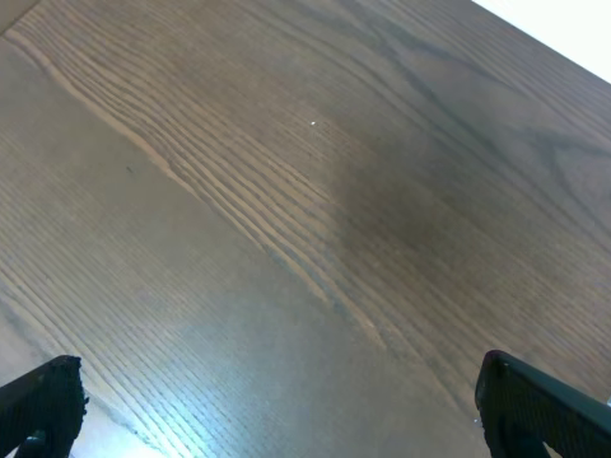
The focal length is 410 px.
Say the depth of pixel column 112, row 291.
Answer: approx. 35.8cm
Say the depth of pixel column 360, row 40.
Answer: approx. 43.6cm
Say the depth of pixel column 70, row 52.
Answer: approx. 41.7cm
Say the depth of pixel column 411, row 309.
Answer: approx. 36.8cm
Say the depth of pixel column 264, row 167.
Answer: approx. 39.5cm
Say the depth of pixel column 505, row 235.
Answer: approx. 38.9cm
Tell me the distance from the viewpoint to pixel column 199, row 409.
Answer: approx. 33.8cm
